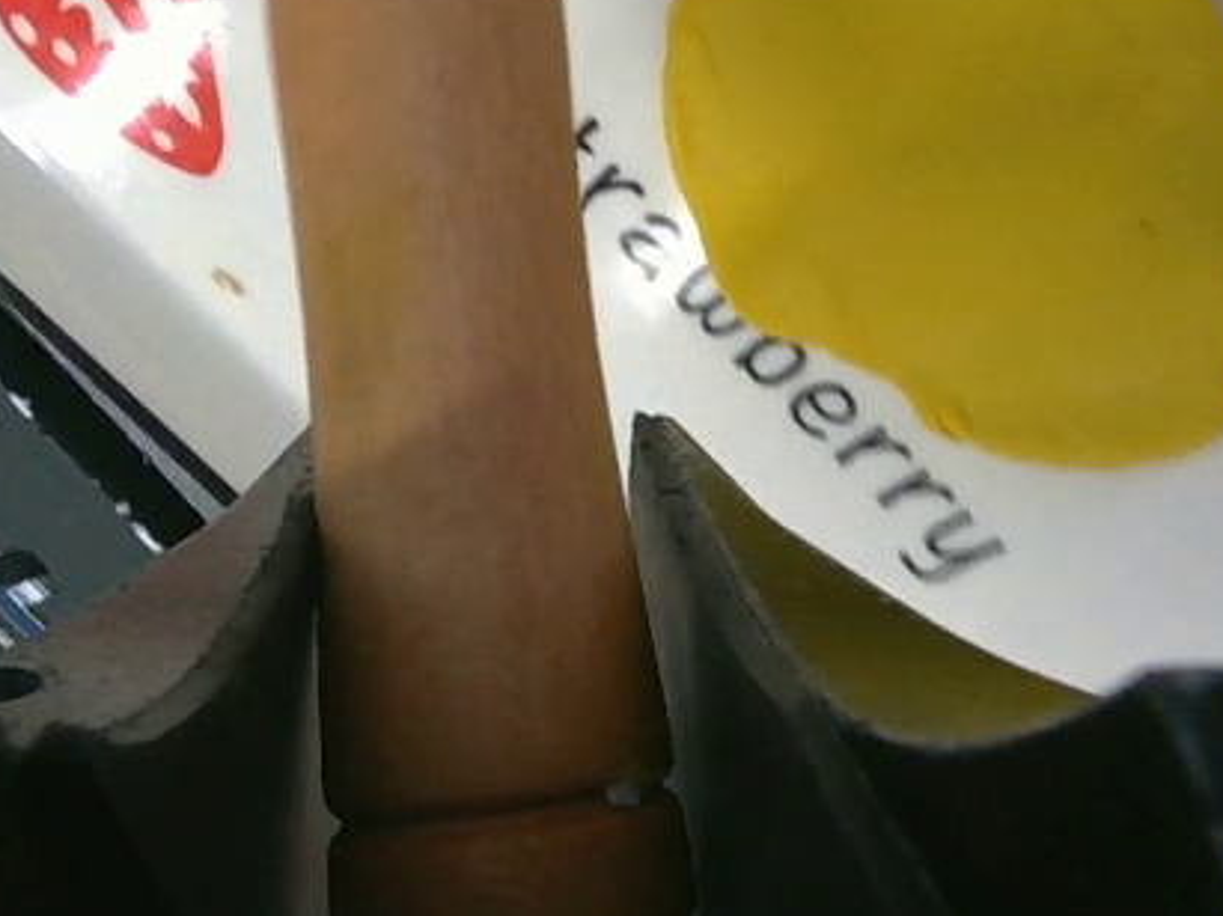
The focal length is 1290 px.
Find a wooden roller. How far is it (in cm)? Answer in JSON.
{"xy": [507, 860], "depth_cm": 9.8}
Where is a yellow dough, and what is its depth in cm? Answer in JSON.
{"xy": [962, 111], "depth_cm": 16.7}
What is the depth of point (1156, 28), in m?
0.155
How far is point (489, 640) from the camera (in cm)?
10.6
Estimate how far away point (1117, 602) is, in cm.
19.9
